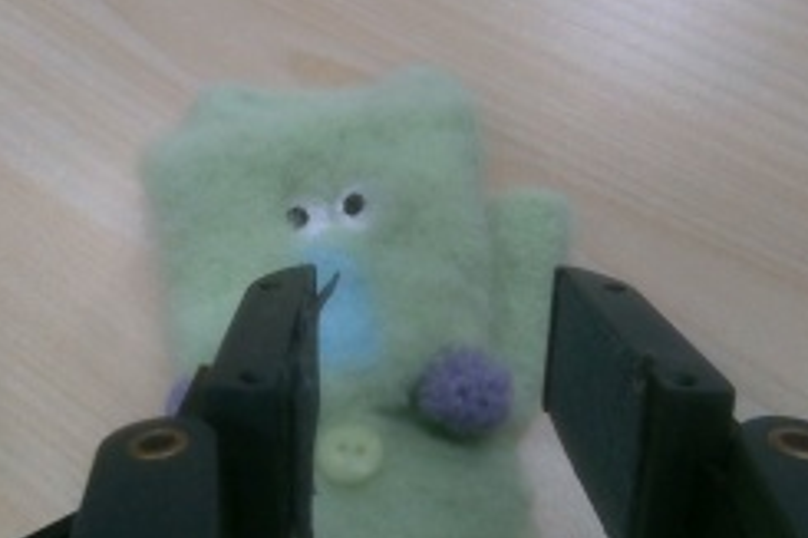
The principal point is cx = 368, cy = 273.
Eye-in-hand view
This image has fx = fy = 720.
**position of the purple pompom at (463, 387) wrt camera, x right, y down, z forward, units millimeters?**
16, 19, 122

